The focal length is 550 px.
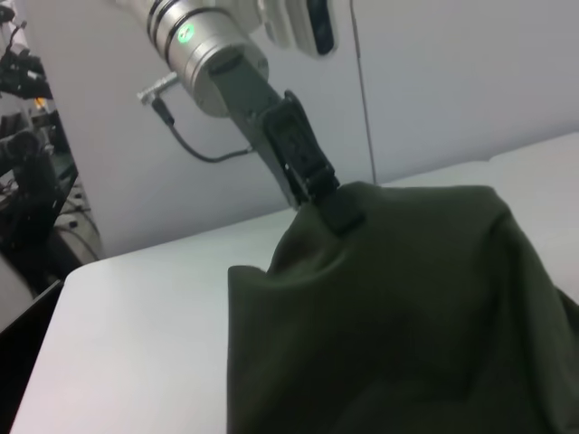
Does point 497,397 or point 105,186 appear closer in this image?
point 497,397

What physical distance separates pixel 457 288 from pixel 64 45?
1.948ft

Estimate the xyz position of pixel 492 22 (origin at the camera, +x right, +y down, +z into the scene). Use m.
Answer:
(0.285, -0.285, 0.798)

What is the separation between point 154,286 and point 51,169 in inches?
40.28

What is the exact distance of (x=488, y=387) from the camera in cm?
33.1

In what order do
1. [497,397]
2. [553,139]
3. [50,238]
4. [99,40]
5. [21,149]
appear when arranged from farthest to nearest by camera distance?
[50,238] → [21,149] → [553,139] → [99,40] → [497,397]

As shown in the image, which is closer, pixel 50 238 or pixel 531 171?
pixel 531 171

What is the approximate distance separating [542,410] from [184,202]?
0.573 metres

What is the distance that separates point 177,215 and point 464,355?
53.4cm

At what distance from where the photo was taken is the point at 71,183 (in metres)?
1.608

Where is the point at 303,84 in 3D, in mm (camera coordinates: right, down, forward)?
(12, -189, 769)

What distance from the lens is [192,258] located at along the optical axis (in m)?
0.684

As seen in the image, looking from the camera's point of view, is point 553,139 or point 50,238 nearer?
point 553,139

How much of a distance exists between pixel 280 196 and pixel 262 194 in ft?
0.084

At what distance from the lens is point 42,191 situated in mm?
1489

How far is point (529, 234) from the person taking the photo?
561mm

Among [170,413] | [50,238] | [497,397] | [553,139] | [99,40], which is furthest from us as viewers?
[50,238]

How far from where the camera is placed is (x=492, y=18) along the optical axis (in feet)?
2.613

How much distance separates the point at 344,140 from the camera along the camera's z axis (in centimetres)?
80.3

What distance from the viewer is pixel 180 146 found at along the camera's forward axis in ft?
2.495

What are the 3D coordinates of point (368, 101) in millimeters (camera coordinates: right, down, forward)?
(107, -170, 794)

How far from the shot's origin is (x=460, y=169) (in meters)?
0.803

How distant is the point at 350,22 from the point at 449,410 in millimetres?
574
